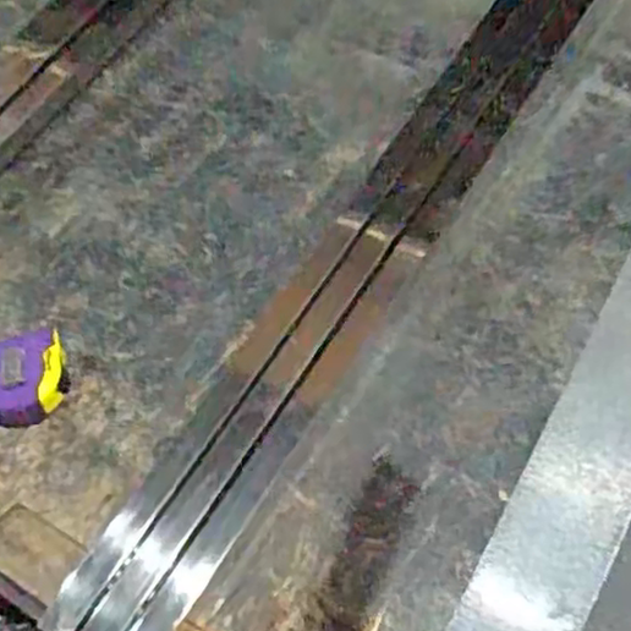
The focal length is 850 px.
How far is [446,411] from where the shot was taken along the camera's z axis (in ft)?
2.234

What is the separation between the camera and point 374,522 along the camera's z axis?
0.626 metres

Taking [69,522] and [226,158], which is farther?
[226,158]

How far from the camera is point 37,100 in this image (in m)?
0.870

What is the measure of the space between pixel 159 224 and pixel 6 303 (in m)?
0.152

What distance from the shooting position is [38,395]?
653 mm

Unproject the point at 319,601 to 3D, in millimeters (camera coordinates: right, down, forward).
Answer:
(3, 206, 591)

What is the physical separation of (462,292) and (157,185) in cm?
29.4

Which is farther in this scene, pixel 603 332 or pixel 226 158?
pixel 226 158

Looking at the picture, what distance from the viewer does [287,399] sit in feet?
2.169

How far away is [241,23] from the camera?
0.967 metres

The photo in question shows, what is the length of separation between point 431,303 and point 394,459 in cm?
14.8

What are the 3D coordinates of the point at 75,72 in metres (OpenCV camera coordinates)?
(-0.246, -0.241, 0.897)

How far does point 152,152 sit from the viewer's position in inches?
32.23

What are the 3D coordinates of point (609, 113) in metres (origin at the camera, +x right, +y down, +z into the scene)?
(0.279, -0.187, 0.870)

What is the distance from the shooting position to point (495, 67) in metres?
0.857

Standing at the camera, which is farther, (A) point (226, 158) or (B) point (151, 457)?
(A) point (226, 158)

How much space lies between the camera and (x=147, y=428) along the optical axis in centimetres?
66.1

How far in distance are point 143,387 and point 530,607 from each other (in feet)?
1.476

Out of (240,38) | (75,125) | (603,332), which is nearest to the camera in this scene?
(603,332)

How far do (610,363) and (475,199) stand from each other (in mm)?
487

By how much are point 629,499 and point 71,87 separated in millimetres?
739

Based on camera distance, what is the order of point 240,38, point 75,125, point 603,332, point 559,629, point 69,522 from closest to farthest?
1. point 559,629
2. point 603,332
3. point 69,522
4. point 75,125
5. point 240,38
